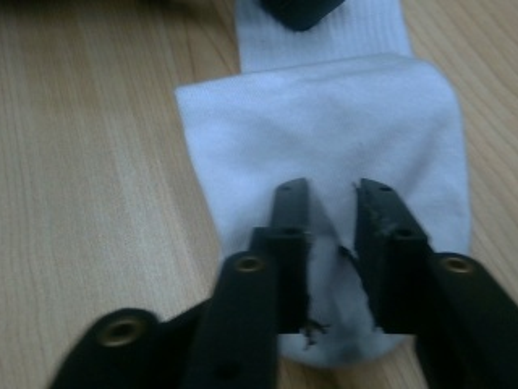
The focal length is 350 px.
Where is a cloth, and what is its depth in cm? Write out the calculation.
Position in the image: (343, 120)
Opposite edges: (310, 66), (368, 357)
Size in pixels = sqrt((368 - 310)**2 + (357 - 66)**2) = 297 px
True size ~ 8.2 cm
Distance = focal length * true size / size in pixels = 350 * 8.2 / 297 = 9.7 cm
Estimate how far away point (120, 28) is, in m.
0.157
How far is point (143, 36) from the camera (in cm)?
15.5
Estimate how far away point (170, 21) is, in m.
0.158
